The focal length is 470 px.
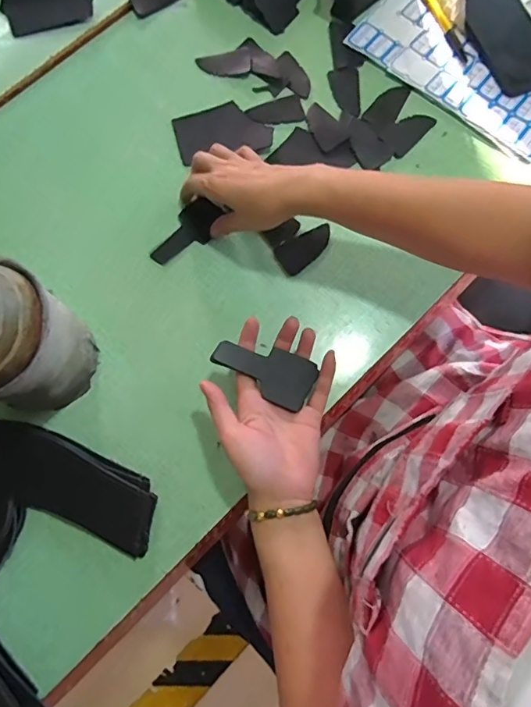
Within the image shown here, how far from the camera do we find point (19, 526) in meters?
0.43

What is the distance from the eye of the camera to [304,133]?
21.08 inches

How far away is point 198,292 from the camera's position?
19.50 inches

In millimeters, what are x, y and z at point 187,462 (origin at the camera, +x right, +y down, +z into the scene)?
(-75, 104, 450)

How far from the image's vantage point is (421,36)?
564 millimetres

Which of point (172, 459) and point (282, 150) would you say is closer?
point (172, 459)

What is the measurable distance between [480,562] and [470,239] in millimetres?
259

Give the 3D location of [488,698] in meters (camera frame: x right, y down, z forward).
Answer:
(0.082, 0.127, 0.176)

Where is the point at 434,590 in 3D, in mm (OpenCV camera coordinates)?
(76, 107, 216)

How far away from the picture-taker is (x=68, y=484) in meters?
0.43

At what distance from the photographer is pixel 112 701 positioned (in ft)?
3.39

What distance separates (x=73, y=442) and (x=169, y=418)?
0.314 feet

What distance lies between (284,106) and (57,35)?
11.50 inches

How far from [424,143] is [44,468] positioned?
522 mm

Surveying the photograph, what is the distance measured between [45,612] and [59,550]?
0.05 meters

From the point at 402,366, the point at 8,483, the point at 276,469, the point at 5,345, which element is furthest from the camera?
the point at 402,366

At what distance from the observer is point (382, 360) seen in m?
0.48

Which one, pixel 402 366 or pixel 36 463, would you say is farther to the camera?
pixel 402 366

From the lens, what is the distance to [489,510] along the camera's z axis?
22.7 centimetres

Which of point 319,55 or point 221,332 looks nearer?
point 221,332

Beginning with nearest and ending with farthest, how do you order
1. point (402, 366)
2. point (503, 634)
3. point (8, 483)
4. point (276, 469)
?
1. point (503, 634)
2. point (276, 469)
3. point (8, 483)
4. point (402, 366)

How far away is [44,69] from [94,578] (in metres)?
0.57

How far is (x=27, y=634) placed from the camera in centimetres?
41.5
